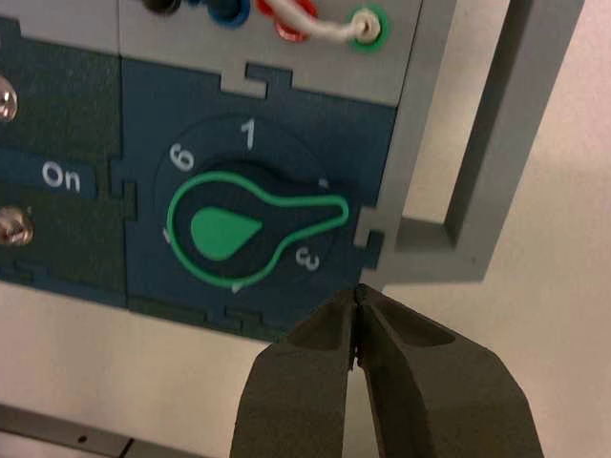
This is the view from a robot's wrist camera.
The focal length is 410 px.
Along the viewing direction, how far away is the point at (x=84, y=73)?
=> 0.151 metres
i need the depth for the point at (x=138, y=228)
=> 0.171 metres
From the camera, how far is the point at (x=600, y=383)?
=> 0.254 metres
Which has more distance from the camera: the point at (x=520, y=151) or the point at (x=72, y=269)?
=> The point at (x=72, y=269)
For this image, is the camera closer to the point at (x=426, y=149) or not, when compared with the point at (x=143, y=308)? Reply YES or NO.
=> NO
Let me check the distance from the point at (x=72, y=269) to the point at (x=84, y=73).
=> 0.085 metres
